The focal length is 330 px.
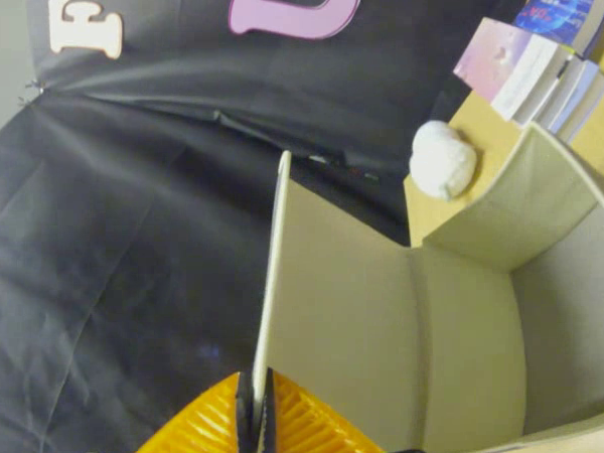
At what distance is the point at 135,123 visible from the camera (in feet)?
2.758

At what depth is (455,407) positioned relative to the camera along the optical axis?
8.35 inches

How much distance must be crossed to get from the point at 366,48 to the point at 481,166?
1.448 feet

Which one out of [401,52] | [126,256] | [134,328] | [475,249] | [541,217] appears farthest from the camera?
[401,52]

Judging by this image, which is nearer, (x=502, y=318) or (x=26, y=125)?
(x=502, y=318)

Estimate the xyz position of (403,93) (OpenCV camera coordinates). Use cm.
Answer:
(28.0, -40.9, 79.3)

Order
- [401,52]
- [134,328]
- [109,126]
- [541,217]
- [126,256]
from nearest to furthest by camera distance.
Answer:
[541,217]
[134,328]
[126,256]
[401,52]
[109,126]

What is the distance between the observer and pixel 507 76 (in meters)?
0.359

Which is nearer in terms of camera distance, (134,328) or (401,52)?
(134,328)

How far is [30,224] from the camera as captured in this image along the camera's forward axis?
0.557 metres

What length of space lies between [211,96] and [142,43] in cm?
28.9

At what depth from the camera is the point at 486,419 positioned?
0.214 meters

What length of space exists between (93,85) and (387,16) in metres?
0.928

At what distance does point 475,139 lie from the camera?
582 millimetres

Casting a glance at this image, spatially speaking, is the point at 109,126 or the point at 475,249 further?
the point at 109,126

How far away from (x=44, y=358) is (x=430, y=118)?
1.114 metres

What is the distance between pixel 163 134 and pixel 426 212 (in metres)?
0.727

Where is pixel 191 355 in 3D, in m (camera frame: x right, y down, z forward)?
(-0.190, 0.262, 0.518)

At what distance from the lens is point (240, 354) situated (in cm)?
54.8

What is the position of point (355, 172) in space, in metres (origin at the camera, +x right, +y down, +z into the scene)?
(0.166, -0.188, 0.984)

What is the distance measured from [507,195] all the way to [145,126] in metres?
0.912

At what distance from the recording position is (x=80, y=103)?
850mm

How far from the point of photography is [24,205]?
0.576 m
